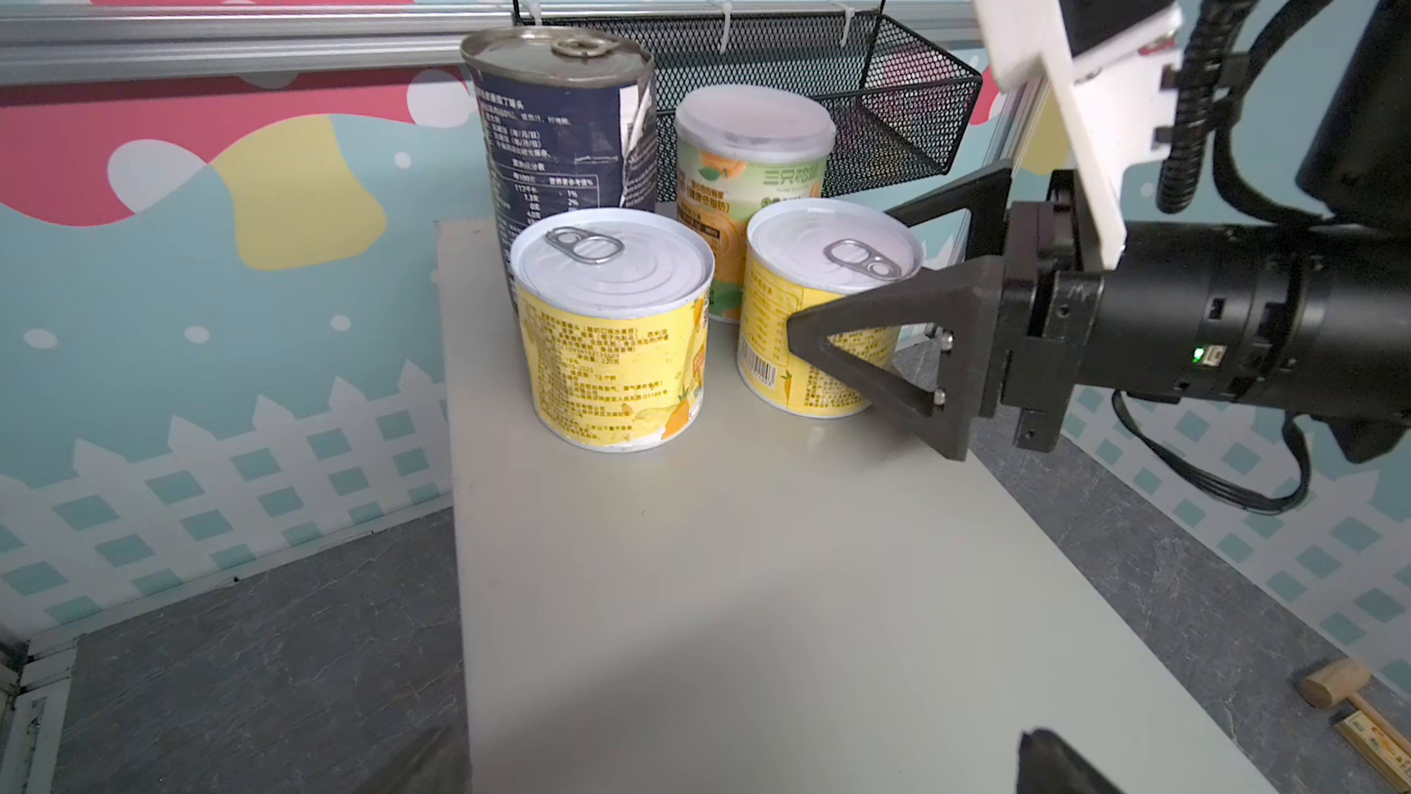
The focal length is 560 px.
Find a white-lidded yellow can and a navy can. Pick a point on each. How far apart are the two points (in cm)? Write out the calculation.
White-lidded yellow can: pixel (608, 270), depth ≈ 20.8 cm
Navy can: pixel (564, 83), depth ≈ 20.3 cm
Gap in the image plane ≈ 6.4 cm
Depth gap = 20.8 - 20.3 = 0.5 cm
Total distance = √(gap in the image plane² + depth gap²) = √(6.4² + 0.5²) = 6.4 cm
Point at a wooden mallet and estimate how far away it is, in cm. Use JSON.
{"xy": [1334, 685], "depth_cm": 55.7}
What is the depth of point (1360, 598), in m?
0.623
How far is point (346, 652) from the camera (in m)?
0.510
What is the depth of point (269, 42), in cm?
35.9
